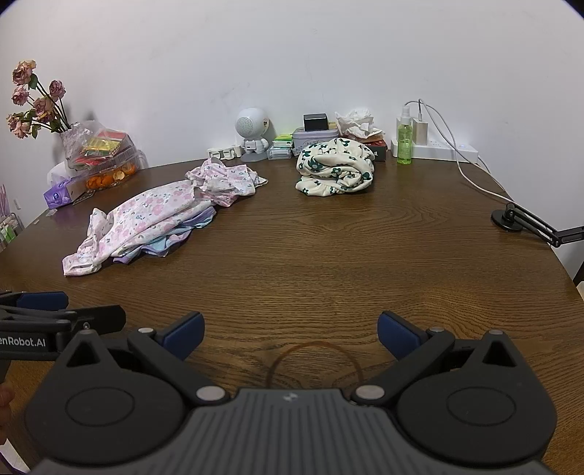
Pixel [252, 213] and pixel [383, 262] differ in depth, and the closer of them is pixel [383, 262].
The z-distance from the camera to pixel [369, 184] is 16.6 inches.
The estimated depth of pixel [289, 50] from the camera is 20.3 inches.
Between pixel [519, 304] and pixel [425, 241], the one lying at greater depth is pixel [425, 241].
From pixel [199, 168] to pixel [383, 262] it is 16.8 inches.
